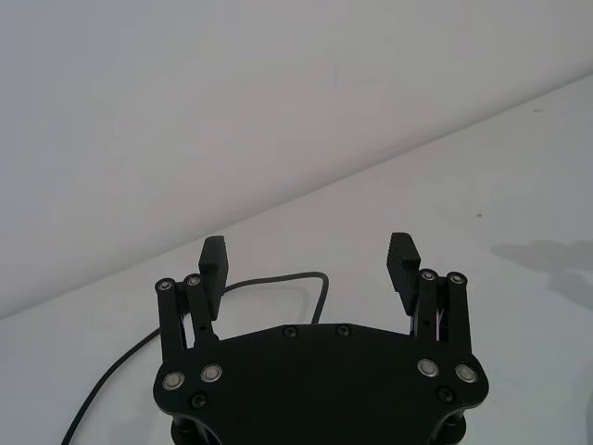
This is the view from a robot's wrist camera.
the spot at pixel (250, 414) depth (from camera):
10 cm
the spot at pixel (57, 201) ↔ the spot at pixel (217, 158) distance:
18 cm
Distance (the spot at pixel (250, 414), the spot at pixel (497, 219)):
38 cm
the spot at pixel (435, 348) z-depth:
11 cm
